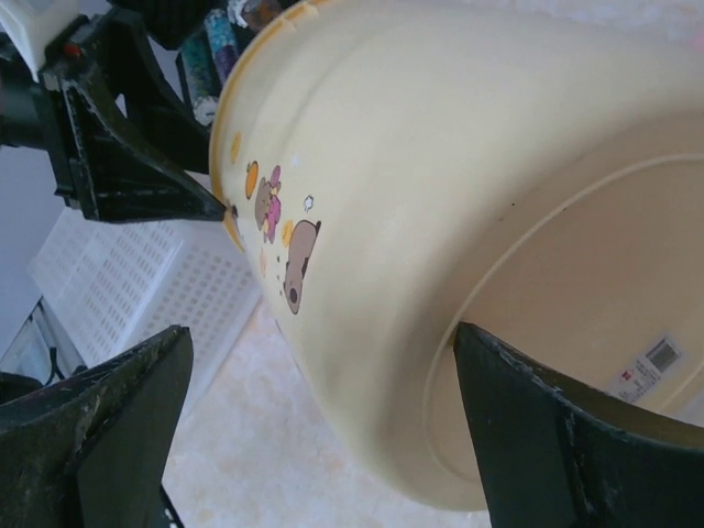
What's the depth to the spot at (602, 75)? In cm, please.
12.8
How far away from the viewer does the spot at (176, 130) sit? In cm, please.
32.4
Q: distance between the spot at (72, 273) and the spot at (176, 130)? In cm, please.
35.5
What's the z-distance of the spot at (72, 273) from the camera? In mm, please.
575
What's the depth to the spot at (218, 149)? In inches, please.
11.4
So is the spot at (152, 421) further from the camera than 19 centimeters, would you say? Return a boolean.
false
